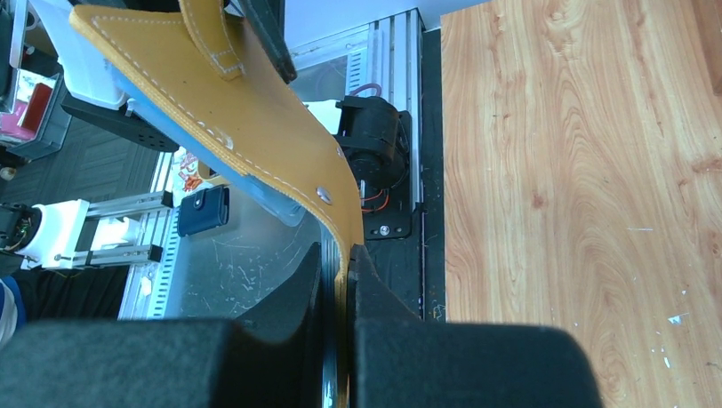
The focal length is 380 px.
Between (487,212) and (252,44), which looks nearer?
(252,44)

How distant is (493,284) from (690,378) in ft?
0.618

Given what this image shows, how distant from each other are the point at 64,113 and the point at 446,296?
347.6cm

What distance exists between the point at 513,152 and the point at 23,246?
3.085 ft

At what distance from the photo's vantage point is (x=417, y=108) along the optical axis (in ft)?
1.934

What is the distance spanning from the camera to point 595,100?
1.560ft

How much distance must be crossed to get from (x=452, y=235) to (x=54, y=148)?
3.385 meters

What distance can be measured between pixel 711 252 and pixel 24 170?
13.064 feet

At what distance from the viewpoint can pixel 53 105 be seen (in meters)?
2.829

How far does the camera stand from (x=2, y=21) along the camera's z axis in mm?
401

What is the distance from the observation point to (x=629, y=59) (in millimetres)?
474

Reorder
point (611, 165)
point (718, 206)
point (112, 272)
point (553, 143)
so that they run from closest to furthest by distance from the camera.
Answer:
point (718, 206), point (611, 165), point (553, 143), point (112, 272)

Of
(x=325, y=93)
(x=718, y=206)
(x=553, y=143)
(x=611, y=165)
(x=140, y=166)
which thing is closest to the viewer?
(x=718, y=206)

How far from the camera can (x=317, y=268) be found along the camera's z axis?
0.114 m

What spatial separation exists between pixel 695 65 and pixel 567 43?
143 mm

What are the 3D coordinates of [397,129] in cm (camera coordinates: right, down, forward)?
(4.3, -8.9, 45.8)

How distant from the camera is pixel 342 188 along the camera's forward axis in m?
0.129

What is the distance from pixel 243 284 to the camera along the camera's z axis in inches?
24.04

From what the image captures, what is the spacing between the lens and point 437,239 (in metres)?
0.508

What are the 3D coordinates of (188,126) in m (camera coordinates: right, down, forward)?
(-0.043, -0.020, 0.096)

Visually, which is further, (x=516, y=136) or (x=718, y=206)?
(x=516, y=136)

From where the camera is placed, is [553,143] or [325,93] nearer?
[553,143]

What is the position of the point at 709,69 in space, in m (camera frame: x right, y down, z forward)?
(0.393, -0.152, 0.432)
